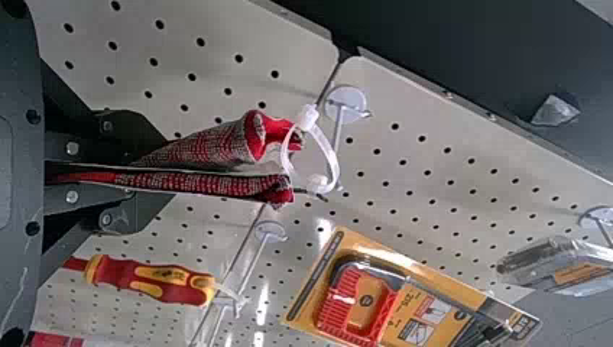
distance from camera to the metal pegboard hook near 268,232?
35.0 cm

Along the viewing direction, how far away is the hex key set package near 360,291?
31.5 cm

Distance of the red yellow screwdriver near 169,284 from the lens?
25.2 cm

